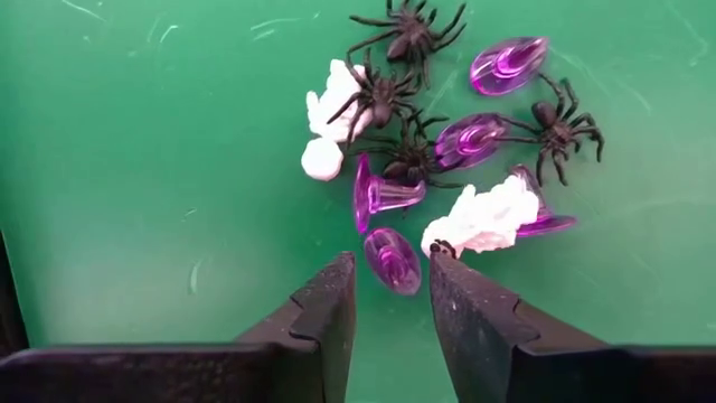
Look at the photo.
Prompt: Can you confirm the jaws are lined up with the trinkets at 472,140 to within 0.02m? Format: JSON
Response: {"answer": false}

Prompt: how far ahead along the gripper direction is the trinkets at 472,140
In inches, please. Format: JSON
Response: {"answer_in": 0.6}

